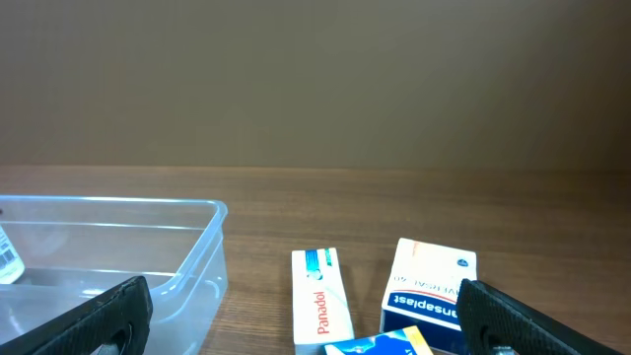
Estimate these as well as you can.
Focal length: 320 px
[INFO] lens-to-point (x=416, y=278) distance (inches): 12
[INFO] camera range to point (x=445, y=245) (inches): 16
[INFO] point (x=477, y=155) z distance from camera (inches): 24
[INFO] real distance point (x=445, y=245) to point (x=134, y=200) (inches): 15
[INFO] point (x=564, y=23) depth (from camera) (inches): 19
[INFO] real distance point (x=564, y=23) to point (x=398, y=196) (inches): 15
